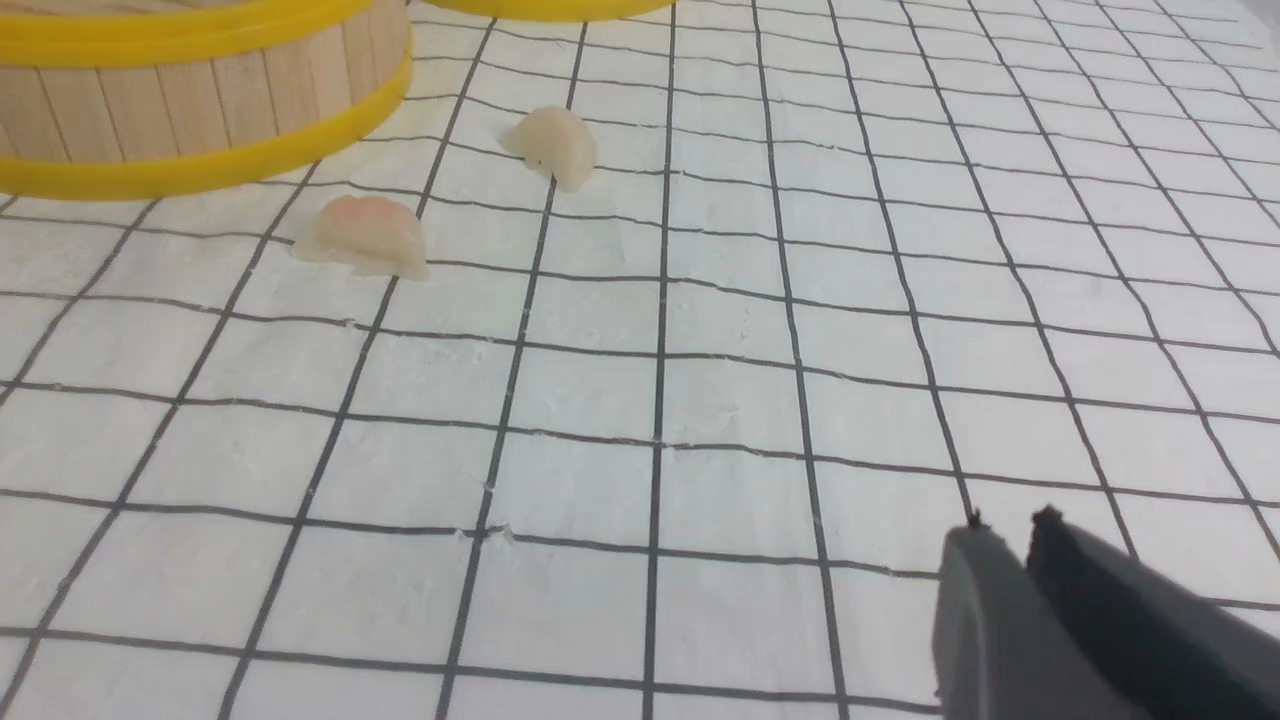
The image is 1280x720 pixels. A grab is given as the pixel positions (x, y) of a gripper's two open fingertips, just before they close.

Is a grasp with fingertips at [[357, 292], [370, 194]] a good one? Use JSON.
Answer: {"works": true}

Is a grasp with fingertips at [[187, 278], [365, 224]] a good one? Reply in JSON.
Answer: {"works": false, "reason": "finger_hits_object"}

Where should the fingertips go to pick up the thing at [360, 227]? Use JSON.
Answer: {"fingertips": [[290, 271], [449, 216]]}

